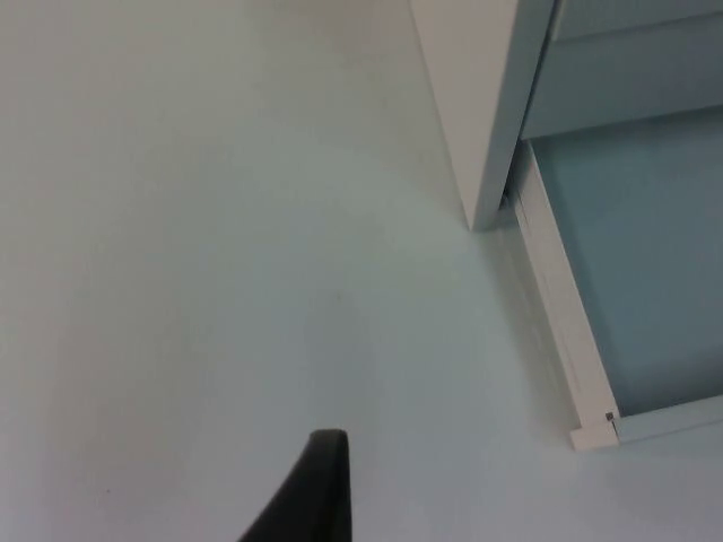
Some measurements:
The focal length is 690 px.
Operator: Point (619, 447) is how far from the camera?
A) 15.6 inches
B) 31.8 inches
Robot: A
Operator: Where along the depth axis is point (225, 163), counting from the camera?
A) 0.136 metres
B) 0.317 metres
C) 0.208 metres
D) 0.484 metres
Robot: D
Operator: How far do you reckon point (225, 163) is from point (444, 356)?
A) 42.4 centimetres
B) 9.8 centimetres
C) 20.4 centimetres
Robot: C
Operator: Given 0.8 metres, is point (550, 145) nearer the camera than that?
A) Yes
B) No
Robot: A
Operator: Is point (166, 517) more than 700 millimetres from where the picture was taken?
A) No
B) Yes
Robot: A
